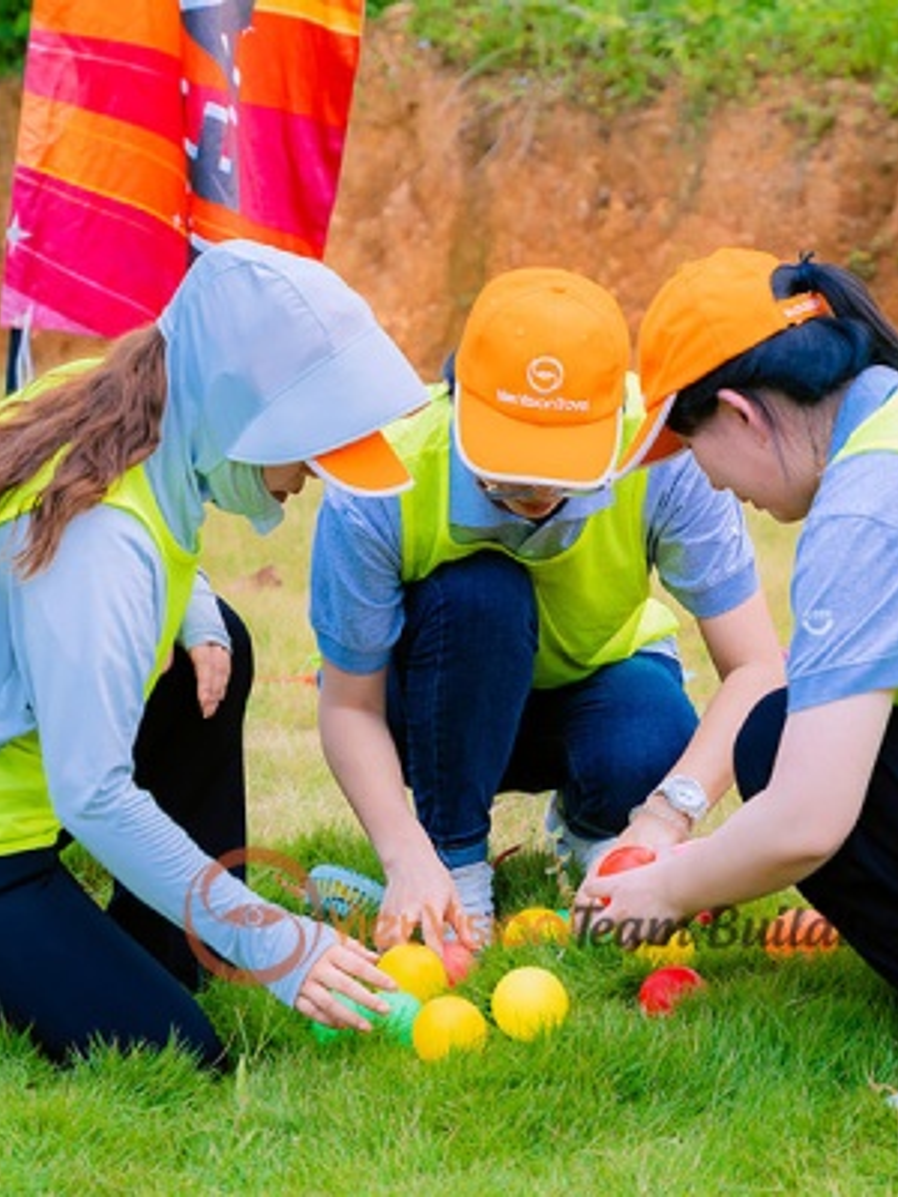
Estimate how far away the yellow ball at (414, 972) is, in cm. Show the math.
Edge pixels: (400, 943), (428, 1000)
True size ≈ 10.7 cm
Size in the image = √((428 − 400)² + (1000 − 943)²) = 64 px
Focal length ≈ 2180 px
Depth = focal length × true size / size in the image = 2180 × 10.7 / 64 = 364.5 cm
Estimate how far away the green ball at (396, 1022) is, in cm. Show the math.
Edge pixels: (404, 992), (392, 1041)
True size ≈ 8.2 cm
Size in the image = √((404 − 392)² + (1041 − 992)²) = 50 px
Depth = focal length × true size / size in the image = 2180 × 8.2 / 50 = 357.5 cm
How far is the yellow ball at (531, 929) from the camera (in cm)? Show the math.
Edge pixels: (500, 931), (571, 928)
True size ≈ 12.7 cm
Size in the image = √((571 − 500)² + (931 − 928)²) = 71 px
Depth = focal length × true size / size in the image = 2180 × 12.7 / 71 = 389.9 cm
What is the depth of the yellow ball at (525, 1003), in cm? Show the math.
Edge pixels: (490, 1003), (570, 1003)
True size ≈ 12.9 cm
Size in the image = 570 − 490 = 80 px
Depth = focal length × true size / size in the image = 2180 × 12.9 / 80 = 351.5 cm
